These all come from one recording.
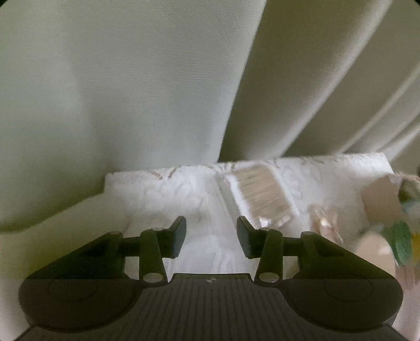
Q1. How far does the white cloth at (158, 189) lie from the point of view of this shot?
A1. I'd say 22.6 cm.

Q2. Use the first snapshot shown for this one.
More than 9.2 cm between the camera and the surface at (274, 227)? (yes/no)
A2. Yes

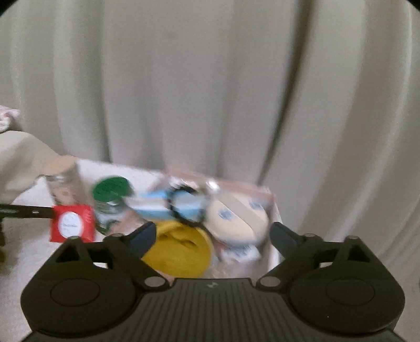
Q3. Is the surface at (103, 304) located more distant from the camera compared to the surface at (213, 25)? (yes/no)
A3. No

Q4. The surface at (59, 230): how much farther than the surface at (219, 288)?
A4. Just about 20.5 cm.

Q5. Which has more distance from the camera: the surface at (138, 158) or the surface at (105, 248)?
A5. The farther one is the surface at (138, 158).

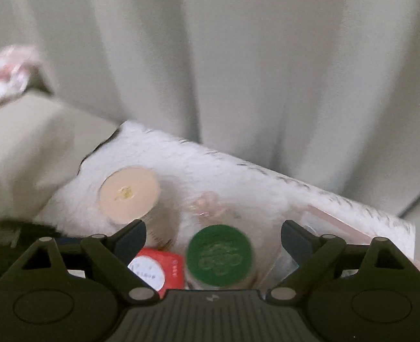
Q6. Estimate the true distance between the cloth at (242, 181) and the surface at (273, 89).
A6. About 14.9 cm, straight-line.

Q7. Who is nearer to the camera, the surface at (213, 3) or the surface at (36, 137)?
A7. It looks like the surface at (213, 3) is nearer.

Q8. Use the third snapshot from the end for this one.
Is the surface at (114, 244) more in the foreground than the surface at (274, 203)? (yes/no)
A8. Yes

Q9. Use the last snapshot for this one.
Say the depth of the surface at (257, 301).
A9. 5.4 cm from the camera.

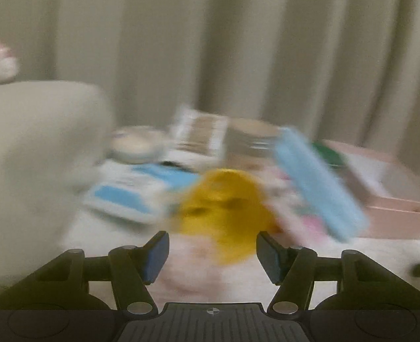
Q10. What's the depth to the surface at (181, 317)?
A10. That's 5.5 cm.

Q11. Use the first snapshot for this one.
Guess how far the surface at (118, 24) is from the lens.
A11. The depth is 7.8 cm.

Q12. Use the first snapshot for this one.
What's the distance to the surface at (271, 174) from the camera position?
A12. The depth is 26.3 cm.

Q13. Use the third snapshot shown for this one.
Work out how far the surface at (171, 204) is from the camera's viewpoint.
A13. 34.9 cm.

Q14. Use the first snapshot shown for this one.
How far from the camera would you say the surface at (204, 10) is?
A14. 8.5 cm, roughly.

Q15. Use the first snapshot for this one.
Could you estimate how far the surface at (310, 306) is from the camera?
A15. Depth: 4.4 cm.

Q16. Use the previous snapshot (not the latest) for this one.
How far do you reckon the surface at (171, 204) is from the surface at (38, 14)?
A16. They're about 45.3 cm apart.

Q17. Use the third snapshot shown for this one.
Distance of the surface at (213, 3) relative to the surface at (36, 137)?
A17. They're about 35.4 cm apart.

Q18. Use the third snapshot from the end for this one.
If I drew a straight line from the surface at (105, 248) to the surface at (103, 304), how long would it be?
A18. That's roughly 3.8 cm.

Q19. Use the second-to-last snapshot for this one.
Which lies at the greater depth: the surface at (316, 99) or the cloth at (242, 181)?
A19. The cloth at (242, 181) is further away.

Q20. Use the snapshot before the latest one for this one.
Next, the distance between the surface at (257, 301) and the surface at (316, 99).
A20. The distance is about 27.6 cm.

